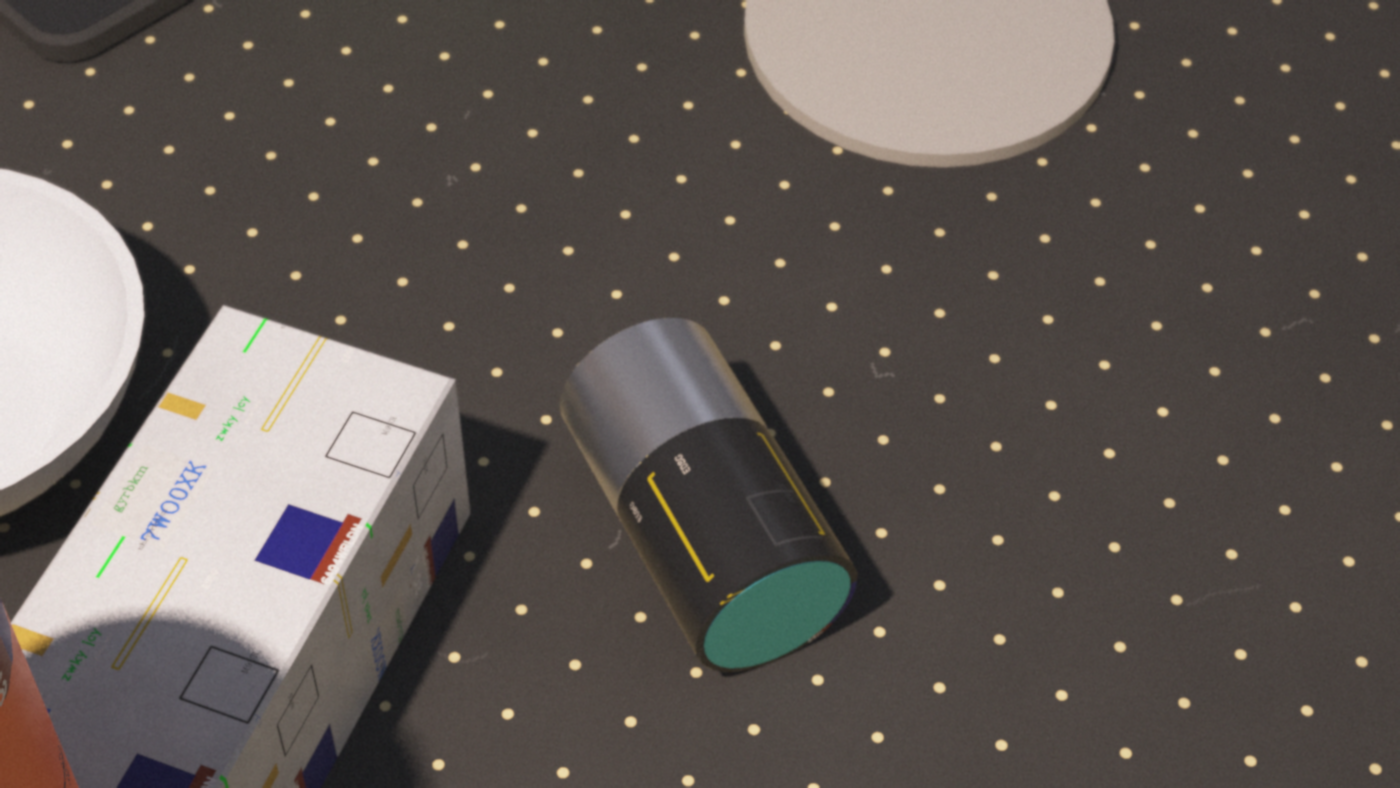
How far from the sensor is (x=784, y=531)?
414mm

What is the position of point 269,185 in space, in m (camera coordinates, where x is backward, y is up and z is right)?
(-0.507, 0.045, -0.094)

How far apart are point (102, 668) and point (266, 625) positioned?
0.089 ft

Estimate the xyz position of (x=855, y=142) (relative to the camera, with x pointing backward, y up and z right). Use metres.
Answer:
(-0.514, 0.056, 0.034)

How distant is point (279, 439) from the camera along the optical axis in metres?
0.410

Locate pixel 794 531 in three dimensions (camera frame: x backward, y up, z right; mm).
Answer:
(-415, -25, 17)

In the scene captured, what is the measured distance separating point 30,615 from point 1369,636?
245mm

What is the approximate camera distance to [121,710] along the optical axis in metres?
0.377

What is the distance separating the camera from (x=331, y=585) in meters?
0.392

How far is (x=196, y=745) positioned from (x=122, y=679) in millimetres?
18

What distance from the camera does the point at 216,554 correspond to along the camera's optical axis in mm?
395

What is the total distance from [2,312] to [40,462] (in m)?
0.064

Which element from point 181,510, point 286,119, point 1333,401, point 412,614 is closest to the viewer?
point 181,510

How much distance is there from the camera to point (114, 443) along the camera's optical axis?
18.27 inches

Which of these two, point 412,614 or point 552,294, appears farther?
point 552,294

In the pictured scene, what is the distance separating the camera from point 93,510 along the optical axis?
401 mm

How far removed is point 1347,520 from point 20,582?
0.845 feet

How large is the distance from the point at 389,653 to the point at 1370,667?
0.184m

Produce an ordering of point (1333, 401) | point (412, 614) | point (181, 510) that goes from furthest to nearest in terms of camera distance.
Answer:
1. point (1333, 401)
2. point (412, 614)
3. point (181, 510)

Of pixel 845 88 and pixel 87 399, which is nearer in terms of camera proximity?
pixel 87 399

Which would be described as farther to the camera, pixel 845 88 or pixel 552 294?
pixel 845 88

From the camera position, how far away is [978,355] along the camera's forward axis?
0.481m

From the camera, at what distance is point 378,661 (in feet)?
1.400
